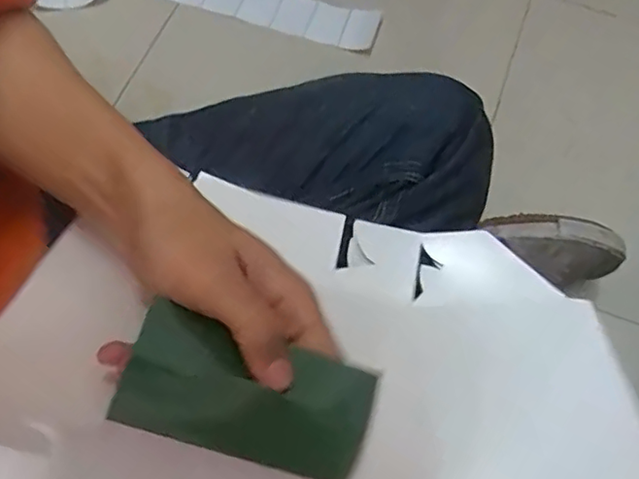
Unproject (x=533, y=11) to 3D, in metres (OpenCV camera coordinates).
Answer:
(0.274, -0.291, 0.781)

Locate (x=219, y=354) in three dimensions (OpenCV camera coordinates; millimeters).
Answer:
(-42, 49, 258)

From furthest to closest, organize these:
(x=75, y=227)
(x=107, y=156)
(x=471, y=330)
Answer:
1. (x=471, y=330)
2. (x=75, y=227)
3. (x=107, y=156)

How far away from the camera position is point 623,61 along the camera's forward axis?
0.759 metres

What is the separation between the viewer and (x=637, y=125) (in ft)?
2.386

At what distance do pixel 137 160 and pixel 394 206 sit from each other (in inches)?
7.83

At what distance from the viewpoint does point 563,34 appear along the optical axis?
771 mm

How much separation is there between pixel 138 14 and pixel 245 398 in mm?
651

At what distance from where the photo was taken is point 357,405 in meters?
0.269

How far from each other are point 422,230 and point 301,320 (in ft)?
0.652

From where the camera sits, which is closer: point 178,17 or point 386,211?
point 386,211

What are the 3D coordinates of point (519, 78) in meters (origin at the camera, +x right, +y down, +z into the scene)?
(0.269, -0.217, 0.820)

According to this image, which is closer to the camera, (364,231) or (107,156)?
(107,156)

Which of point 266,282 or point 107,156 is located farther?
point 107,156

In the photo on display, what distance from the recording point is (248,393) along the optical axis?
10.04 inches

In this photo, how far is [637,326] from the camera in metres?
0.590

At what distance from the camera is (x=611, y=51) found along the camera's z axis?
29.77 inches

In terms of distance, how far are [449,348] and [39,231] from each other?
28.1cm

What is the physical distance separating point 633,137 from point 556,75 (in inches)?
5.06

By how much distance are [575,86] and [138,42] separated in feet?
1.816

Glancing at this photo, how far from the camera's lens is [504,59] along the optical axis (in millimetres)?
833

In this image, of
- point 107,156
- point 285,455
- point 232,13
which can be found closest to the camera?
point 285,455

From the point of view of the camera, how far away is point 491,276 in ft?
1.414
